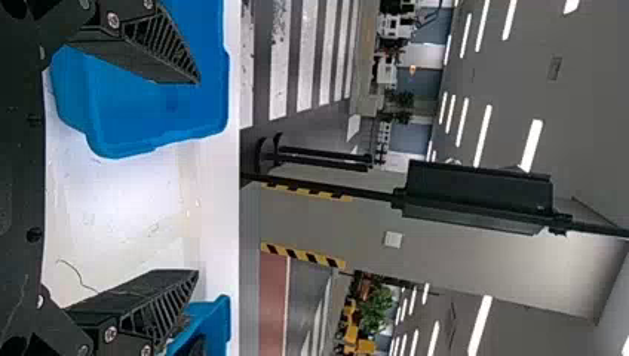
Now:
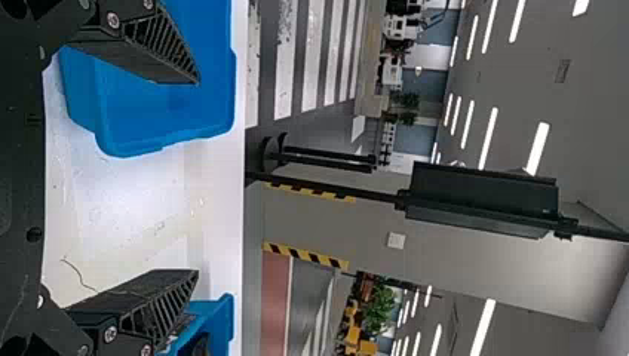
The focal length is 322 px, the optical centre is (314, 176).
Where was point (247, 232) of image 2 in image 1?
[243, 232]
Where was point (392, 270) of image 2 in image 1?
[389, 269]
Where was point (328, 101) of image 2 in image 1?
[323, 101]
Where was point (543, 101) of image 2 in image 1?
[537, 98]
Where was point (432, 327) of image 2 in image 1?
[430, 324]
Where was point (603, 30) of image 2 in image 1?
[594, 27]
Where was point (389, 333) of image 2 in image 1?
[387, 331]
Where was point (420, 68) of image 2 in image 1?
[414, 67]
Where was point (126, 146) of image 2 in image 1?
[119, 147]
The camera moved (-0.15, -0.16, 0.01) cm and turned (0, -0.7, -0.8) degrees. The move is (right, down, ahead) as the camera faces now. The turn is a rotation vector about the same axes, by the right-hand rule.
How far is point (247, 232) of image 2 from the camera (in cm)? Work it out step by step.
Match in image 1: (243, 232)
Lens distortion: small
Without the rotation = (243, 232) rotated by (0, 0.7, 0.8) degrees = (246, 231)
Parallax in x = 246 - 247 = -1 px, too small to triangulate
Estimated depth ≈ 259.6 cm
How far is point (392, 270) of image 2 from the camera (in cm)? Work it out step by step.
Match in image 1: (389, 269)
Lens distortion: small
Without the rotation = (389, 269) rotated by (0, 0.7, 0.8) degrees = (392, 270)
Parallax in x = 392 - 392 = 0 px, too small to triangulate
Estimated depth ≈ 265.4 cm
